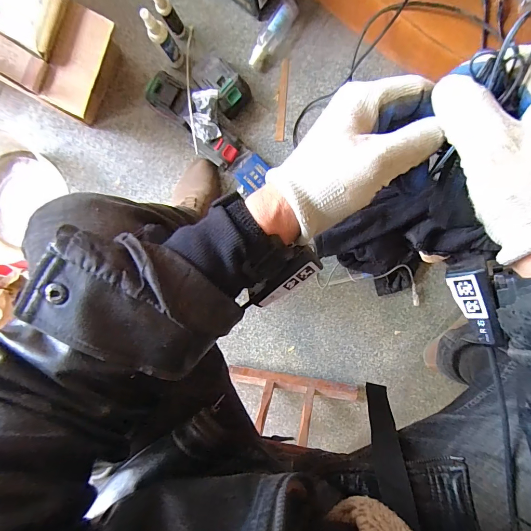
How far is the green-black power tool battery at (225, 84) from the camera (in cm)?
67.7
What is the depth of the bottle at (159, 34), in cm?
63.9
